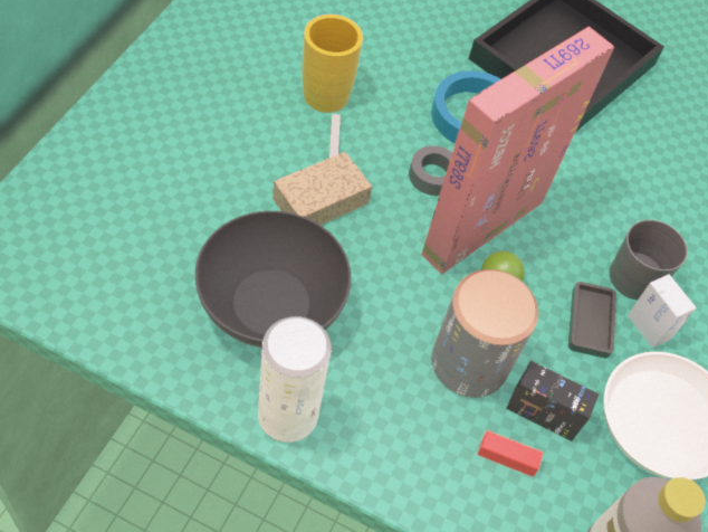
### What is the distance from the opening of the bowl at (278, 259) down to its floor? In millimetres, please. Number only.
50

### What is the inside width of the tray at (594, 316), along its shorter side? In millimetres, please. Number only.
35

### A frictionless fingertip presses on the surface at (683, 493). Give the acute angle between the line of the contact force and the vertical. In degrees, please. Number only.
0

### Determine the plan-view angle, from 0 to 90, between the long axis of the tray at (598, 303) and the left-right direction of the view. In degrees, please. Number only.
79

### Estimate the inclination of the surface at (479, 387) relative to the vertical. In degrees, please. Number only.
0

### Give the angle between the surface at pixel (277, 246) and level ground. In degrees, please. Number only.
47

